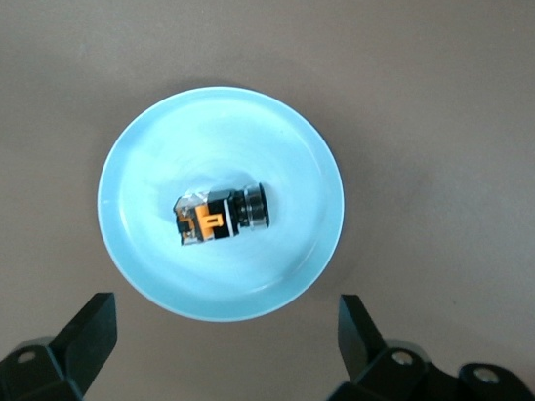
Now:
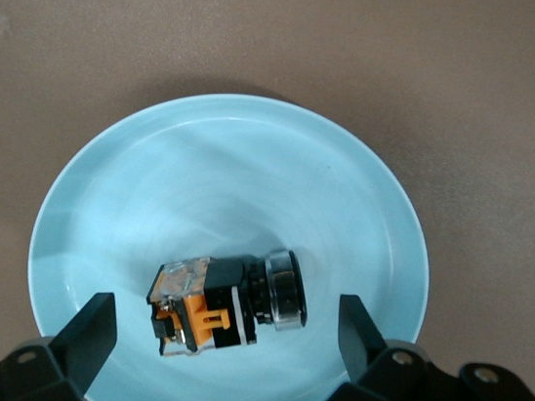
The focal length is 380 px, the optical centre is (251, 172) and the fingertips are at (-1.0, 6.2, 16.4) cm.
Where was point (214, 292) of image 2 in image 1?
[213, 203]
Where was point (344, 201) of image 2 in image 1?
[292, 153]
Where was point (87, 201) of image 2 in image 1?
[133, 155]
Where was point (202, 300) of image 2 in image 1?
[206, 209]
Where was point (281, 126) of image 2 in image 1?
[252, 106]
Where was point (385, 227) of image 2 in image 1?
[318, 170]
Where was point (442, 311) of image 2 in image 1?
[354, 222]
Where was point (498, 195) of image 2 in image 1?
[388, 149]
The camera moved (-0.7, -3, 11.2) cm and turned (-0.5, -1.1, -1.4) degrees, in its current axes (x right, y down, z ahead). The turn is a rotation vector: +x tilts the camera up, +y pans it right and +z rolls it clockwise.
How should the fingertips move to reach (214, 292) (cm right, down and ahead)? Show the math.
In image 1: (213, 203)
Lens distortion: small
Without the rotation = (213, 203) rotated by (0.5, 1.1, 1.4) degrees = (220, 199)
Parallax in y = 199 - 292 = -93 px
Pixels from centre = 199 - 172 = 27 px
Depth = (focal length * move down - pixels from centre * move ahead) / parallax = (380 * (-3) - 27 * 11.2) / (-93) = (-1140 - 302.4) / (-93) = -1442.4 / (-93) = 15.5 cm
Right of the camera = (x - centre x) * depth / focal length = (214 - 251) * 15.5 / 380 = -1.5 cm
Down from the camera = (y - centre y) * depth / focal length = (292 - 172) * 15.5 / 380 = 4.9 cm
From the fingertips = (right, down, depth) - fingertips = (-1.5, 4.9, 15.5) - (-1.0, 6.2, 16.4) = (-0.5, -1.3, -0.9) cm
Would the fingertips close on that exact spot? maybe
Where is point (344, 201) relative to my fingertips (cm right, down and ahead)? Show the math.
In image 1: (292, 153)
Lens distortion: small
Without the rotation = (292, 153) rotated by (0.5, 1.1, 1.4) degrees = (300, 151)
Parallax in y = 151 - 201 = -50 px
Pixels from centre = 151 - 172 = -21 px
Depth = (focal length * move down - pixels from centre * move ahead) / parallax = (380 * (-3) - (-21) * 11.2) / (-50) = (-1140 - (-235.2)) / (-50) = -904.8 / (-50) = 18.1 cm
Right of the camera = (x - centre x) * depth / focal length = (344 - 251) * 18.1 / 380 = 4.4 cm
Down from the camera = (y - centre y) * depth / focal length = (201 - 172) * 18.1 / 380 = 1.4 cm
From the fingertips = (right, down, depth) - fingertips = (4.4, 1.4, 18.1) - (-1.0, 6.2, 16.4) = (5.4, -4.8, 1.7) cm
Would the fingertips close on that exact spot? no
